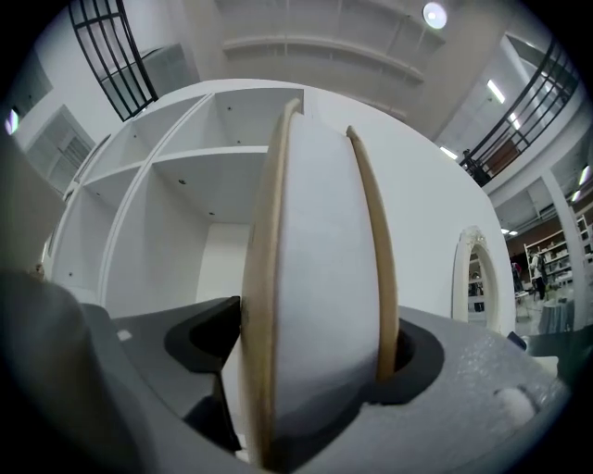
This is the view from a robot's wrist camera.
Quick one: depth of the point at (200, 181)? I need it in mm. 211 millimetres
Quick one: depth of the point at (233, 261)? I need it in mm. 341 millimetres
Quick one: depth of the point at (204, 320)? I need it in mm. 47 millimetres
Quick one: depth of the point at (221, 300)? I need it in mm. 69 millimetres
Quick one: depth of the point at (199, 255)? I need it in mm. 325 millimetres
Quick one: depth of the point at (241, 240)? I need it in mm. 362 millimetres
